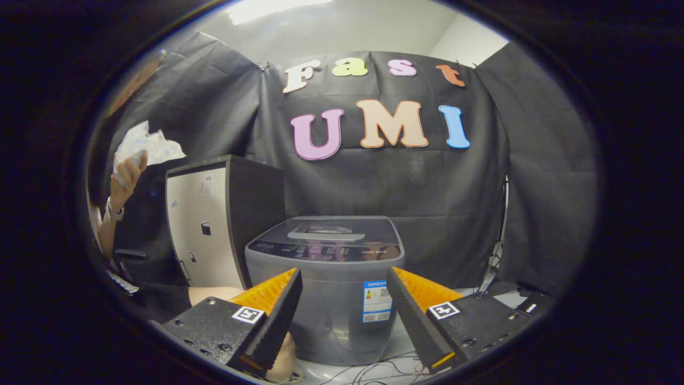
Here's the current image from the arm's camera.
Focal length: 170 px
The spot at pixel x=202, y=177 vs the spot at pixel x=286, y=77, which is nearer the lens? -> The spot at pixel x=202, y=177
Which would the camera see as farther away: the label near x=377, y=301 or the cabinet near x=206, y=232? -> The cabinet
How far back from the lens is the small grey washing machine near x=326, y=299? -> 30.4 cm
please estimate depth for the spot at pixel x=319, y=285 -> 30.5 cm
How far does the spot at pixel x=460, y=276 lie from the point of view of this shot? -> 77.1 cm
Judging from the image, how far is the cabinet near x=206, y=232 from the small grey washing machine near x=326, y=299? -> 36.1 cm
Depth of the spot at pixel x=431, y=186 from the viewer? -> 78.4 cm
